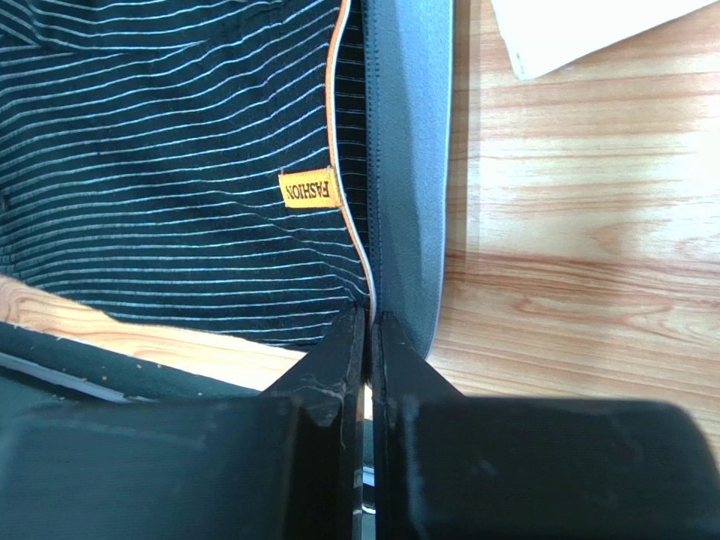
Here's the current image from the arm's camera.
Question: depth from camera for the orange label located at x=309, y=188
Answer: 15.8 cm

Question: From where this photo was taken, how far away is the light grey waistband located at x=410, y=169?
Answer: 14.0 cm

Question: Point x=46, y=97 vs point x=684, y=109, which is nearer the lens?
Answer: point x=684, y=109

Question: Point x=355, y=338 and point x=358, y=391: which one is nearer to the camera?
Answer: point x=358, y=391

